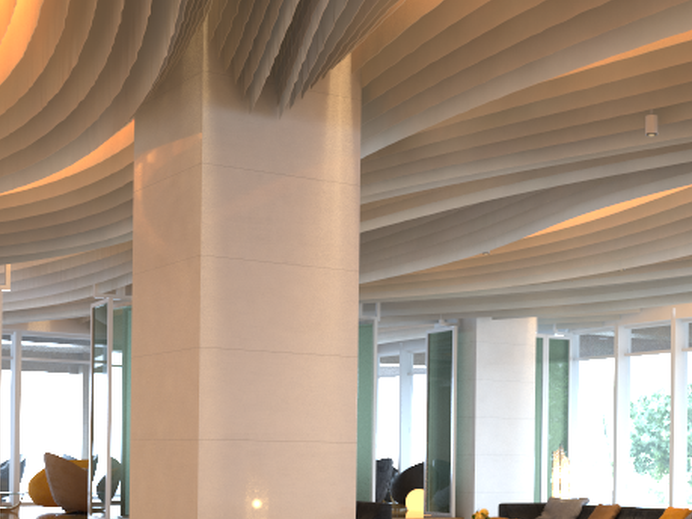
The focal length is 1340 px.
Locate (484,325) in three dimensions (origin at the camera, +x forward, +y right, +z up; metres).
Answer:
(22.23, 2.30, -1.08)

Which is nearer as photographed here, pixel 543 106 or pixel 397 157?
pixel 543 106

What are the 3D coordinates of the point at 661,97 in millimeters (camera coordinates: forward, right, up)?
(9700, 2250, 1147)

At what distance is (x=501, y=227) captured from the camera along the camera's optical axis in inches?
572

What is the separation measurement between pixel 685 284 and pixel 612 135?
8366 mm

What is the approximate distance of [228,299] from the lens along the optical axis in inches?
367

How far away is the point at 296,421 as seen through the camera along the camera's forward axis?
9456 mm

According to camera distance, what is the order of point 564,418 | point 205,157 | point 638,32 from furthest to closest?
1. point 564,418
2. point 205,157
3. point 638,32

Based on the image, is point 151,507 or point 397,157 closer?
point 151,507

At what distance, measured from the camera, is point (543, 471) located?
75.8 feet

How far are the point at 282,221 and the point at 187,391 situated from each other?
138 cm

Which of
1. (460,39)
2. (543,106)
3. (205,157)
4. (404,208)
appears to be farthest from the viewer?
(404,208)

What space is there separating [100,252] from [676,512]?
8.24m

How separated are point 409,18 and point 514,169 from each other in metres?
2.55

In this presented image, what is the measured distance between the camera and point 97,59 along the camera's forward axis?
940 cm

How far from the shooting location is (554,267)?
17232 mm

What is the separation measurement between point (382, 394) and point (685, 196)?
16265 mm

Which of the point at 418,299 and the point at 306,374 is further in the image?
the point at 418,299

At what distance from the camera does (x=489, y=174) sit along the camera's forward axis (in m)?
11.4

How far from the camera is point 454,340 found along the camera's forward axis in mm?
22246

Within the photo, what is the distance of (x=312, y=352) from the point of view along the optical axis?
31.5 ft

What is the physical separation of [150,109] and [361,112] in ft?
5.16

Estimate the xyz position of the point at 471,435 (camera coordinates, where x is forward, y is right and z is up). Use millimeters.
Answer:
(21980, 2071, -2892)
